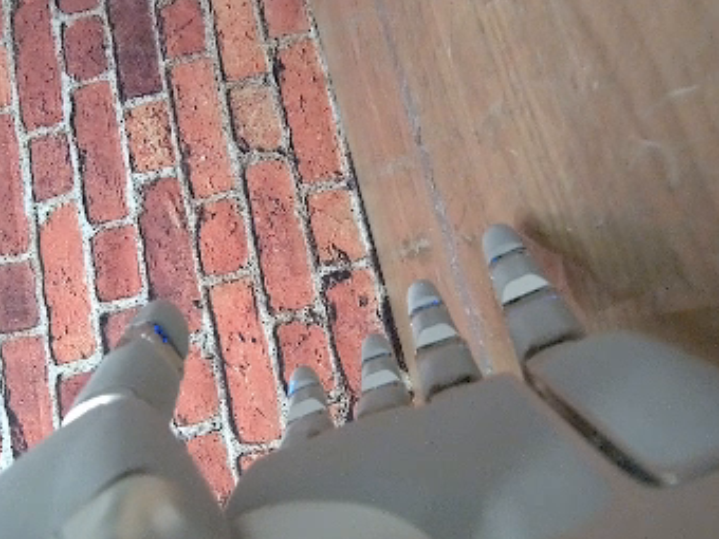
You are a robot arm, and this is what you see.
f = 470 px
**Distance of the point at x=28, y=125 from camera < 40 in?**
yes

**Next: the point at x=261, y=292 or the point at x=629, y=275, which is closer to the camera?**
point at x=629, y=275

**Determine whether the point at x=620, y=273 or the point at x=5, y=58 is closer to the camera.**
point at x=620, y=273

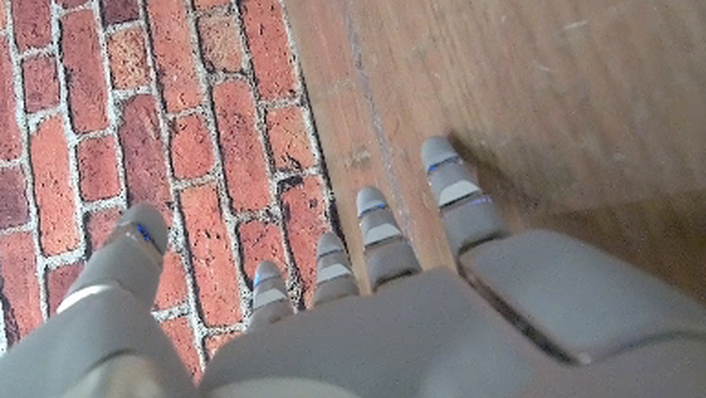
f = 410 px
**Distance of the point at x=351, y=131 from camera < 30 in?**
yes

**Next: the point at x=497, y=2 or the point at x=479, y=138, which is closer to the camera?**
point at x=497, y=2

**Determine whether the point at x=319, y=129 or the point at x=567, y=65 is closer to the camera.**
point at x=567, y=65

